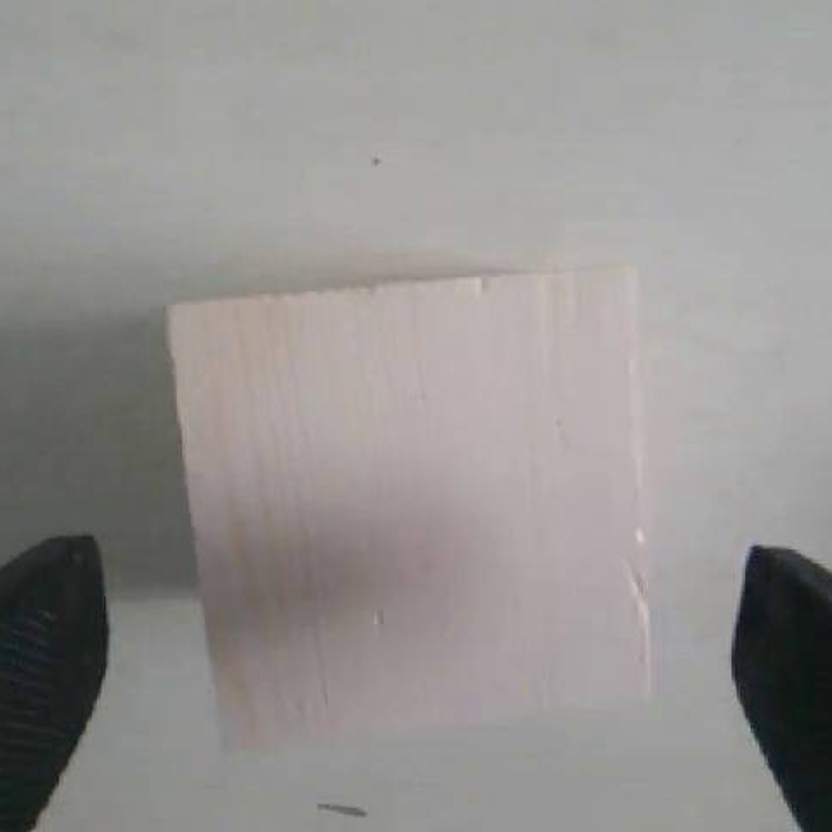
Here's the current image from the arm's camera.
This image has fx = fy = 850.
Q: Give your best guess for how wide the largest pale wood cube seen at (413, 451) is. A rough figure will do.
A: 78 mm
